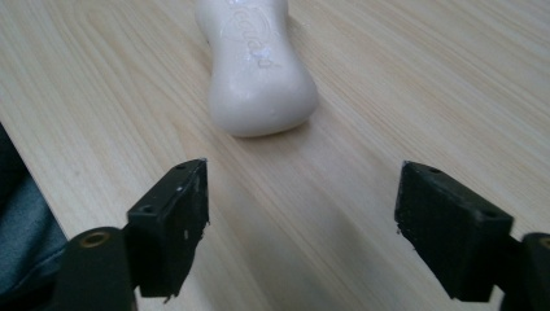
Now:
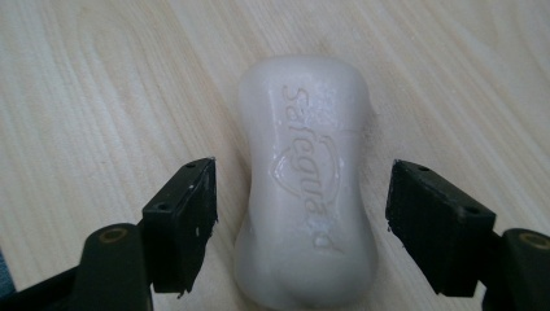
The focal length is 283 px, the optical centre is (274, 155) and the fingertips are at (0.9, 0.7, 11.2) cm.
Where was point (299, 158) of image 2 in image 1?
[239, 22]
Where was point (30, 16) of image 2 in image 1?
[38, 9]
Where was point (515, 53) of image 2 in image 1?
out of view
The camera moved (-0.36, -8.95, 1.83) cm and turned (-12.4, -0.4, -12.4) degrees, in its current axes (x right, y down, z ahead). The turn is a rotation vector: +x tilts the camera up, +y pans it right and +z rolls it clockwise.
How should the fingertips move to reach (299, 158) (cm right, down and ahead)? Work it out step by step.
In image 1: (239, 22)
Lens distortion: small
With the camera's turn undone = (239, 22) rotated by (12.4, 0.4, 12.4) degrees = (277, -67)
Disparity in y = -67 − 158 = -225 px
Pixels from centre = -67 − 155 = -222 px
Depth = (focal length × move down − pixels from centre × move ahead) ÷ disparity = (283 × (-8.95) − (-222) × 1.83) ÷ (-225) = (-2532.85 − (-406.26)) ÷ (-225) = -2126.59 ÷ (-225) = 9.5 cm
Right of the camera = (x − centre x) × depth ÷ focal length = (299 − 274) × 9.5 ÷ 283 = 0.8 cm
Down from the camera = (y − centre y) × depth ÷ focal length = (158 − 155) × 9.5 ÷ 283 = 0.1 cm
Offset = (right, down, depth) − fingertips = (0.8, 0.1, 9.5) − (0.9, 0.7, 11.2) = (-0.1, -0.6, -1.7) cm
Between the fingers? maybe
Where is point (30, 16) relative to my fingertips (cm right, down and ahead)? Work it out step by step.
In image 1: (38, 9)
Lens distortion: small
With the camera's turn undone = (38, 9) rotated by (12.4, 0.4, 12.4) degrees = (50, -138)
Disparity in y = -138 − 16 = -154 px
Pixels from centre = -138 − 155 = -293 px
Depth = (focal length × move down − pixels from centre × move ahead) ÷ disparity = (283 × (-8.95) − (-293) × 1.83) ÷ (-154) = (-2532.85 − (-536.19)) ÷ (-154) = -1996.66 ÷ (-154) = 13.0 cm
Right of the camera = (x − centre x) × depth ÷ focal length = (30 − 274) × 13.0 ÷ 283 = -11.2 cm
Down from the camera = (y − centre y) × depth ÷ focal length = (16 − 155) × 13.0 ÷ 283 = -6.4 cm
Offset = (right, down, depth) − fingertips = (-11.2, -6.4, 13.0) − (0.9, 0.7, 11.2) = (-12.1, -7.1, 1.8) cm
Between the fingers? no
